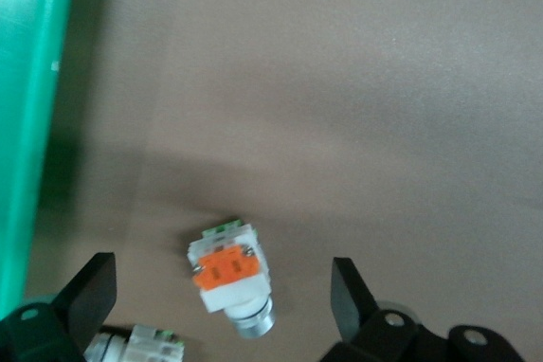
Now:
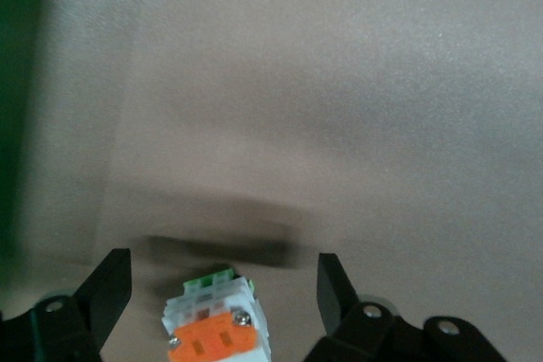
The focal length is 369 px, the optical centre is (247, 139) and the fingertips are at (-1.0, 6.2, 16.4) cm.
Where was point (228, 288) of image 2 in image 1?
[237, 231]
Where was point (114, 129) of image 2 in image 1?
[151, 111]
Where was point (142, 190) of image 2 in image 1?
[172, 158]
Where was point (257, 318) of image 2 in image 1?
[259, 253]
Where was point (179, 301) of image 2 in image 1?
[200, 242]
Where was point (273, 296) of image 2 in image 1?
[273, 243]
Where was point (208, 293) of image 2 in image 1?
[221, 236]
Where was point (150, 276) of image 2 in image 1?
[176, 225]
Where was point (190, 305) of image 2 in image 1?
[209, 244]
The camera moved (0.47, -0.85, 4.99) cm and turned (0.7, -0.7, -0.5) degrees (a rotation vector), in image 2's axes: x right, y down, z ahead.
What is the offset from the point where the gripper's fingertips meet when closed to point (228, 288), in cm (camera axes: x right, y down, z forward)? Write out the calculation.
Match in image 1: (237, 231)
Lens distortion: small
Without the rotation = (237, 231) rotated by (-0.7, 0.7, 0.5) degrees = (241, 236)
Shift in y = 236 − 288 = -52 px
Pixels from centre = 236 − 139 = 97 px
Depth = (focal length × move down − pixels from centre × move ahead) ÷ shift = (369 × (-0.85) − 97 × 4.99) ÷ (-52) = (-313.65 − 484.03) ÷ (-52) = -797.68 ÷ (-52) = 15.3 cm
Right of the camera = (x − centre x) × depth ÷ focal length = (228 − 247) × 15.3 ÷ 369 = -0.8 cm
Down from the camera = (y − centre y) × depth ÷ focal length = (288 − 139) × 15.3 ÷ 369 = 6.2 cm
Offset = (right, down, depth) − fingertips = (-0.8, 6.2, 15.3) − (-1.0, 6.2, 16.4) = (0.2, 0.0, -1.1) cm
Would the fingertips close on that exact spot? yes
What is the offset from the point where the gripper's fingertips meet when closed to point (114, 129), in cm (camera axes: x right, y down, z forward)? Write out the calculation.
Match in image 1: (151, 111)
Lens distortion: small
Without the rotation = (151, 111) rotated by (-0.7, 0.7, 0.5) degrees = (156, 115)
Shift in x = 156 − 114 = 42 px
Pixels from centre = 156 − 247 = -91 px
Depth = (focal length × move right − pixels from centre × move ahead) ÷ shift = (369 × 0.47 − (-91) × 4.99) ÷ 42 = (173.43 − (-454.09)) ÷ 42 = 627.52 ÷ 42 = 14.9 cm
Right of the camera = (x − centre x) × depth ÷ focal length = (114 − 247) × 14.9 ÷ 369 = -5.4 cm
Down from the camera = (y − centre y) × depth ÷ focal length = (129 − 139) × 14.9 ÷ 369 = -0.4 cm
Offset = (right, down, depth) − fingertips = (-5.4, -0.4, 14.9) − (-1.0, 6.2, 16.4) = (-4.4, -6.6, -1.5) cm
Would the fingertips close on that exact spot? no
